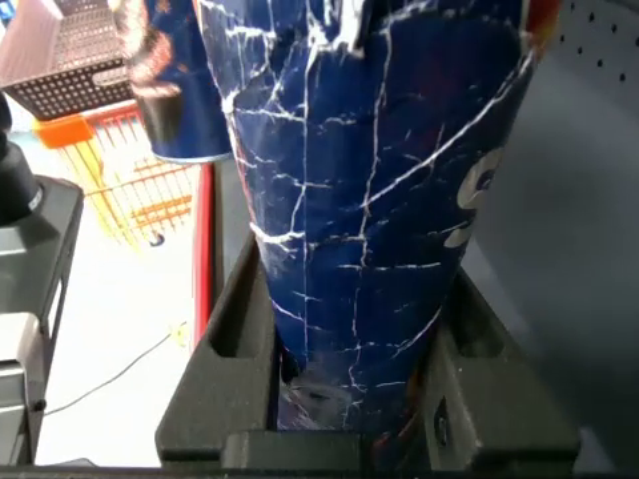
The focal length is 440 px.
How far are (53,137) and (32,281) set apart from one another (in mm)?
336

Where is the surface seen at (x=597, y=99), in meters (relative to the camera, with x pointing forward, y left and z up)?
(0.345, -0.219, 0.111)

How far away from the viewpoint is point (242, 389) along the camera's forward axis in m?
0.074

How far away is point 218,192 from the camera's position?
0.937 feet

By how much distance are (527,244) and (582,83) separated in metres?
0.200

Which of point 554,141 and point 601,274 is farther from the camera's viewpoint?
point 554,141

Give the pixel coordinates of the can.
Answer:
(353, 200)

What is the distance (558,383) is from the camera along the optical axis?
7.60 inches

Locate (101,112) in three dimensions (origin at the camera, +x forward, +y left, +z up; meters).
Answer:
(0.650, 0.330, 0.193)

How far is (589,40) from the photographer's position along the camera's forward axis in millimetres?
350

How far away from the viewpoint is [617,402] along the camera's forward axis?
0.610 feet

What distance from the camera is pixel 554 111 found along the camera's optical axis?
13.25 inches

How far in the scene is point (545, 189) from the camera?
0.906 ft

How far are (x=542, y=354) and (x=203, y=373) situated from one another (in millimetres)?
180

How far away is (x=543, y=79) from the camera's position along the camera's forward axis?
370 millimetres

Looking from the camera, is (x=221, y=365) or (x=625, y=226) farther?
(x=625, y=226)

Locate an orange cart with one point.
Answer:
[141,186]

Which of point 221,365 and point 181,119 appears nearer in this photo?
point 221,365
